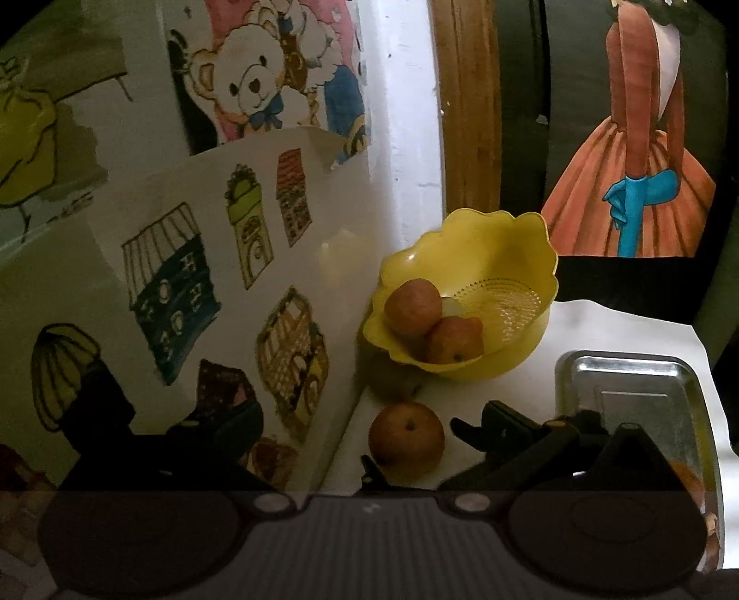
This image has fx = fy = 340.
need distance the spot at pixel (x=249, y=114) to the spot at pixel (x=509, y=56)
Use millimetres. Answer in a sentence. The distance from the spot at pixel (x=249, y=114) to the spot at pixel (x=509, y=56) is 551mm.
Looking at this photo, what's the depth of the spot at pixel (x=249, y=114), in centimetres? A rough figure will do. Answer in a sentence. Along the camera's viewing axis, the spot at pixel (x=249, y=114) is 16cm out.
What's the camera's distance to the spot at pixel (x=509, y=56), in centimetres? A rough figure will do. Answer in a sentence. Looking through the camera, the spot at pixel (x=509, y=56) is about 44cm away.
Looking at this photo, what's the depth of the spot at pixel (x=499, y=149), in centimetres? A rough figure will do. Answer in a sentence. The spot at pixel (x=499, y=149) sits 38cm from the camera.
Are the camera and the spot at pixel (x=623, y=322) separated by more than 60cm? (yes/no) no
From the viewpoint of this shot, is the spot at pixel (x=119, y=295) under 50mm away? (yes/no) no
